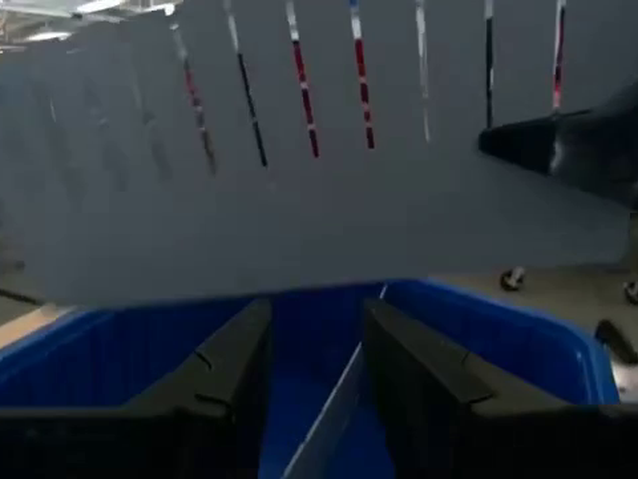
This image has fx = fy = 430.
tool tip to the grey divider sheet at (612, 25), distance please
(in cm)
About 21.6 centimetres.
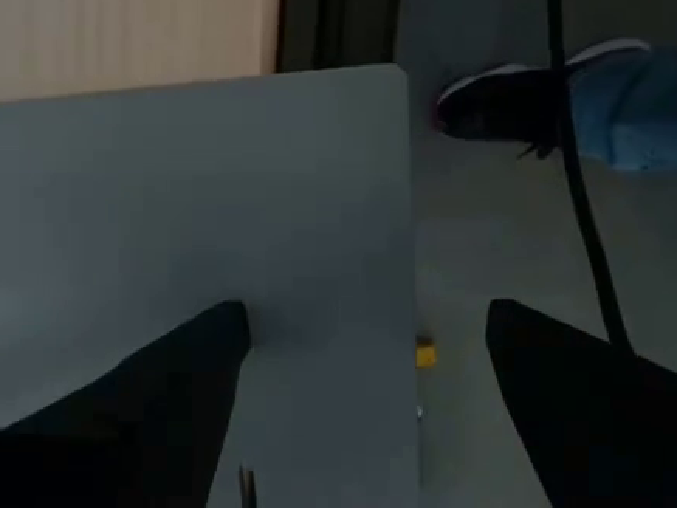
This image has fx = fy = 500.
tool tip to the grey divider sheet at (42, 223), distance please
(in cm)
About 7.5 centimetres.
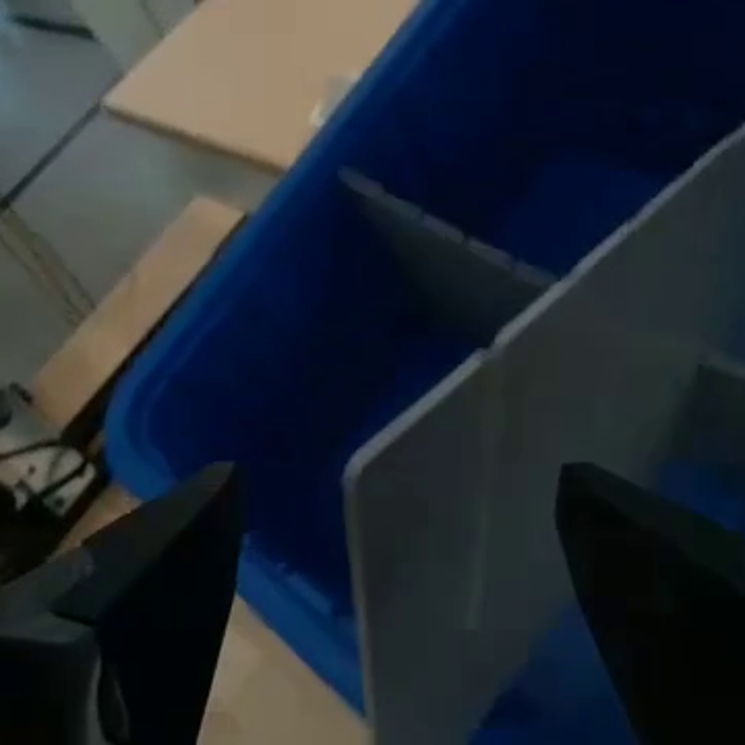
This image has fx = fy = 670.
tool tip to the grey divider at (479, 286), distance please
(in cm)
About 28.2 centimetres.
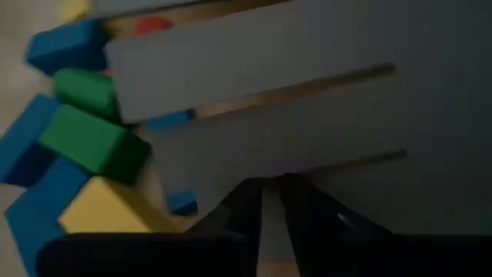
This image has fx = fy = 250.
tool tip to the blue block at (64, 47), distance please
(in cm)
About 21.0 centimetres.
